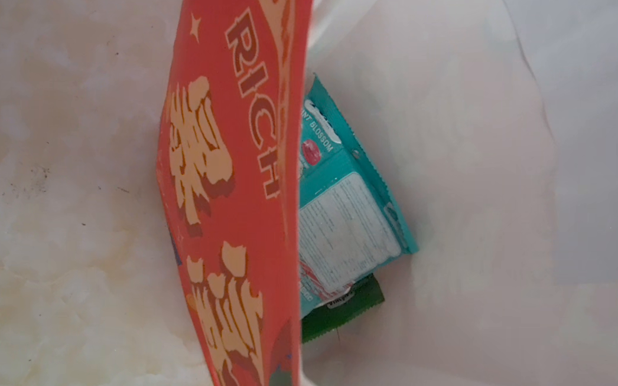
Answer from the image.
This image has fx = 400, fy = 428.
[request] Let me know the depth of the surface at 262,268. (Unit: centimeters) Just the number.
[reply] 9.9
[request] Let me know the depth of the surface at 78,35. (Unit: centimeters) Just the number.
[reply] 31.1
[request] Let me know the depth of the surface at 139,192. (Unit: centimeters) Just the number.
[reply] 30.4
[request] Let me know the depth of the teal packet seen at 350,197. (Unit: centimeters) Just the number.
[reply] 24.2
